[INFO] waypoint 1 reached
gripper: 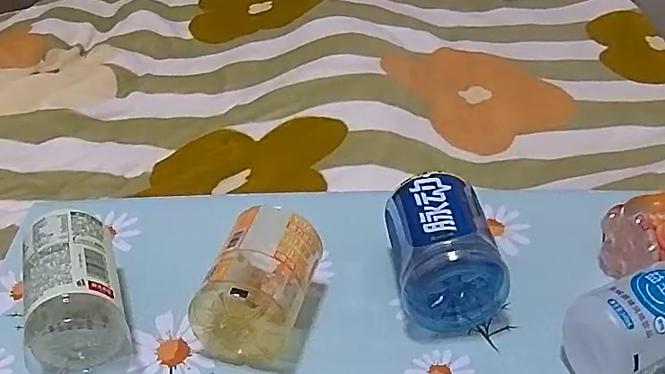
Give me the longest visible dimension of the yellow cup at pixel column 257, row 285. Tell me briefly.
Roughly 9.6 centimetres at its longest.
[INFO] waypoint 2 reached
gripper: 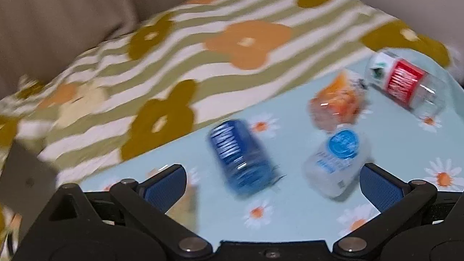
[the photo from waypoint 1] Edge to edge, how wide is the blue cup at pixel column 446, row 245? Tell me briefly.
Maybe 6.2 centimetres.
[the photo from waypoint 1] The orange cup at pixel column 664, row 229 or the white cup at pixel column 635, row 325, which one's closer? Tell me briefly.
Pretty sure it's the white cup.
